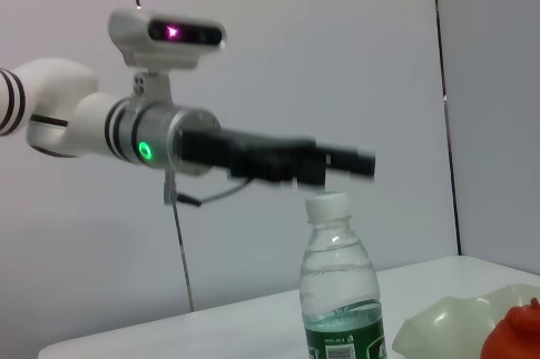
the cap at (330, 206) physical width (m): 0.020
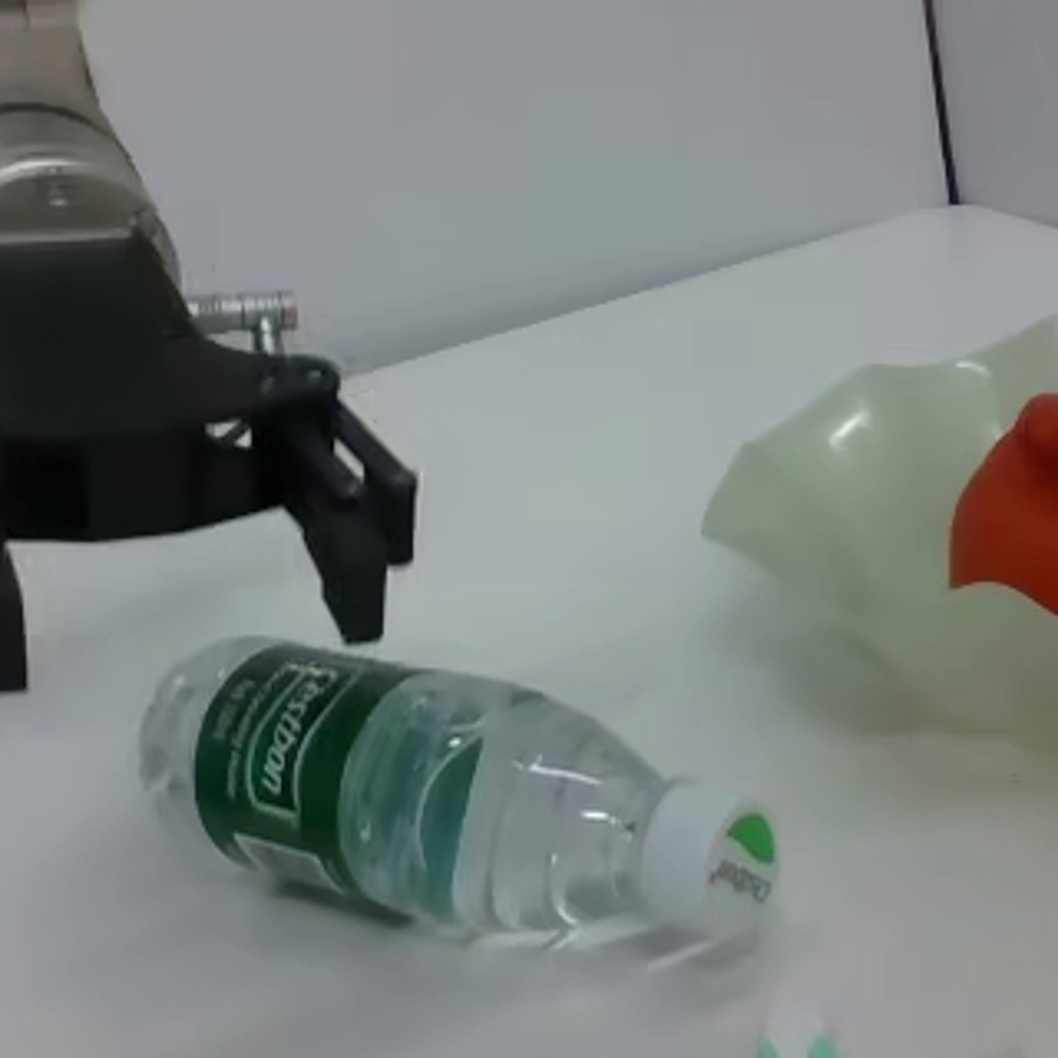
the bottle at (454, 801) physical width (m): 0.059
